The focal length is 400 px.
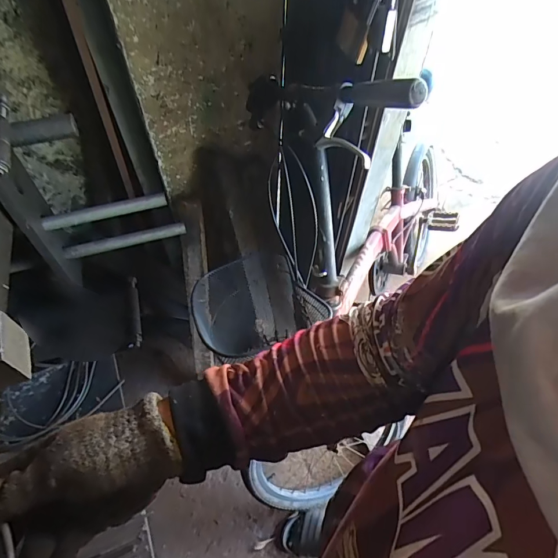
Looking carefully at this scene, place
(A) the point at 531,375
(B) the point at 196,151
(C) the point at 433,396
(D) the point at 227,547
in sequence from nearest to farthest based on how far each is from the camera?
(A) the point at 531,375
(C) the point at 433,396
(B) the point at 196,151
(D) the point at 227,547

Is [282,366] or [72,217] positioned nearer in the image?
[282,366]

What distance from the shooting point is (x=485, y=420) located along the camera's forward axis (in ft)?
0.64

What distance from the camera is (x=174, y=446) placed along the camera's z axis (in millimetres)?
310

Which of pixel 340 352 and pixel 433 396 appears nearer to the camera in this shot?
pixel 433 396

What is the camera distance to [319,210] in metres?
0.75

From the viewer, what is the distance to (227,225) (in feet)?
3.54

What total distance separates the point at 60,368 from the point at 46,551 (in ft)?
2.38

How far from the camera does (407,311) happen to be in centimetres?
28.7

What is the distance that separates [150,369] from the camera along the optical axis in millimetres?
1318

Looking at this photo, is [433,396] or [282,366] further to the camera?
[282,366]

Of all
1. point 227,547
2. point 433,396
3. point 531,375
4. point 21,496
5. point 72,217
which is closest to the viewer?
point 531,375

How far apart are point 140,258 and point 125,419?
99.4 cm

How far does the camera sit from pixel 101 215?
29.74 inches

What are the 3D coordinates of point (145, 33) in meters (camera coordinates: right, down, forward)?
(-0.231, -0.426, 0.692)

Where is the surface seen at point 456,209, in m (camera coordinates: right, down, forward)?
(0.893, -0.352, 2.007)

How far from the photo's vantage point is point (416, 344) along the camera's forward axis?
0.919 ft

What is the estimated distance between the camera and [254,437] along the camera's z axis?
329mm

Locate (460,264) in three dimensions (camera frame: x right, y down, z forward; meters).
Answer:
(0.114, -0.009, 0.250)

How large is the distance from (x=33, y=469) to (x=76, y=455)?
0.03 meters

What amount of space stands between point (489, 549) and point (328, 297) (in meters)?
0.66

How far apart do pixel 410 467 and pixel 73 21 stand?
823mm

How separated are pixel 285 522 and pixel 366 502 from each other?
0.98 meters
